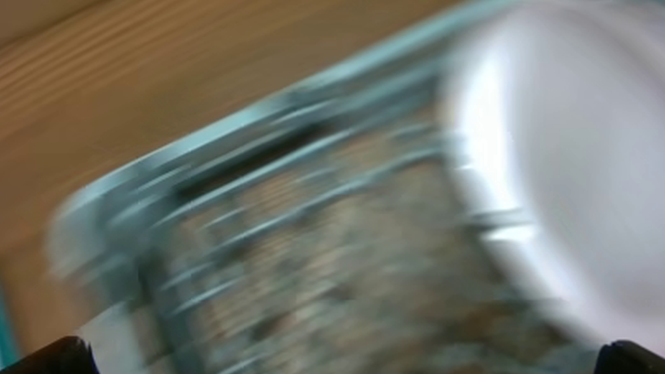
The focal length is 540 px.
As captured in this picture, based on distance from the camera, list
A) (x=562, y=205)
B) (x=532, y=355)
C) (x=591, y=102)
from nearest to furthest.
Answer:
(x=591, y=102), (x=562, y=205), (x=532, y=355)

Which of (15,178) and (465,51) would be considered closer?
(465,51)

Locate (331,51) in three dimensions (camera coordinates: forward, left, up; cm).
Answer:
(40.3, 0.0, 10.2)

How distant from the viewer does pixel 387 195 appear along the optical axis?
37.0 centimetres

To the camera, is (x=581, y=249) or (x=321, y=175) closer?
(x=581, y=249)

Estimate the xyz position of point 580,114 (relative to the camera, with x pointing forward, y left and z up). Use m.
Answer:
(0.246, -0.116, 0.034)

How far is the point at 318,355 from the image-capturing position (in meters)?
0.364

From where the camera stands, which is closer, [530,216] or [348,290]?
[530,216]

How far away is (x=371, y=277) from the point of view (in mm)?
365

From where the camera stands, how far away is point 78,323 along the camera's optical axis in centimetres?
39.6

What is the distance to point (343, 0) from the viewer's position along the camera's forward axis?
1.337 ft

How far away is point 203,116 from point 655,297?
1.038ft

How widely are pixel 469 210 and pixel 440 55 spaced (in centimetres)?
11.2

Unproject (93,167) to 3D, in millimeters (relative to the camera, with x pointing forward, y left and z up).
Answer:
(413, 184, 15)

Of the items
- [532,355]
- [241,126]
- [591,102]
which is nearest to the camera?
[591,102]

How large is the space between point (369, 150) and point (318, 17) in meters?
0.117

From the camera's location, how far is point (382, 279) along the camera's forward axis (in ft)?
1.194

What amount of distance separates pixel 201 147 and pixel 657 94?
0.222 meters

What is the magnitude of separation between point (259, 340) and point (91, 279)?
0.408 ft

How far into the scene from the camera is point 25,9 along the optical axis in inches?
16.05

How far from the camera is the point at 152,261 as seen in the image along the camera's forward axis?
36.0 cm

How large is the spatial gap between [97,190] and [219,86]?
5.62 inches

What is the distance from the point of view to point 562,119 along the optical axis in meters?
0.254
